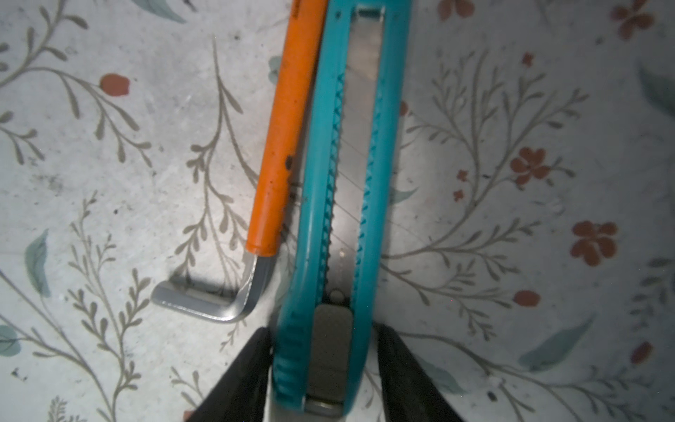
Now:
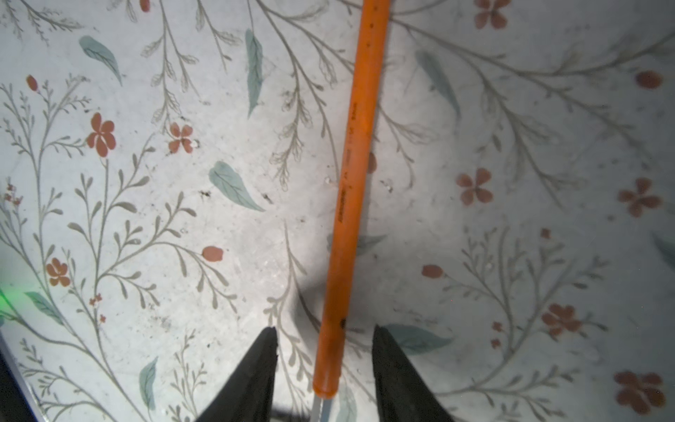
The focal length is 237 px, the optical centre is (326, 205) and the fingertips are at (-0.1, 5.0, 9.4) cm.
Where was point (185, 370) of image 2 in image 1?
[87, 245]
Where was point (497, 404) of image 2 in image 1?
[452, 264]
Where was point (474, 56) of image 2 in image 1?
out of view
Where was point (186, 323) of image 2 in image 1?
[84, 182]
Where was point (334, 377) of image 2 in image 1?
[270, 231]
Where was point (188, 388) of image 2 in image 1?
[92, 267]
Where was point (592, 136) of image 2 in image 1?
out of view
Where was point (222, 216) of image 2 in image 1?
[126, 29]
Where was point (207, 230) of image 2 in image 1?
[106, 50]
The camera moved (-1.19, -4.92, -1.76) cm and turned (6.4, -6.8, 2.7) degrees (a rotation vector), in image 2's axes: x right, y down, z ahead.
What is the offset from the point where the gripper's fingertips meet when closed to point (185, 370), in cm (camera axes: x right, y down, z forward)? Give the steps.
Same point in image 1: (87, 245)
Lens distortion: small, but non-square pixels can throw off triangulation
Depth ≈ 12.2 cm
Right of the camera ≈ -7.2 cm
Down from the camera ≈ 8.0 cm
Offset = (right, down, depth) - fingertips = (-7.2, 8.0, 12.2) - (-0.1, 5.0, 9.4) = (-7.1, 3.0, 2.8) cm
Between the fingers? no
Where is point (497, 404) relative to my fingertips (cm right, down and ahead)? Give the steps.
Same point in image 1: (452, 264)
Lens distortion: small
Corrected for the turn = (452, 264) rotated by (-6.4, 6.8, -2.7) degrees = (500, 291)
Shift in y = 291 - 404 = -113 px
Pixels from centre = 291 - 205 = 86 px
Depth = (focal length * move down - pixels from centre * move ahead) / shift = (237 * (-4.92) - 86 * (-1.76)) / (-113) = (-1166.04 - (-151.36)) / (-113) = -1014.68 / (-113) = 9.0 cm
Right of the camera ≈ 6.6 cm
Down from the camera ≈ 7.1 cm
Offset = (right, down, depth) - fingertips = (6.6, 7.1, 9.0) - (-0.1, 5.0, 9.4) = (6.7, 2.1, -0.4) cm
Between the fingers? no
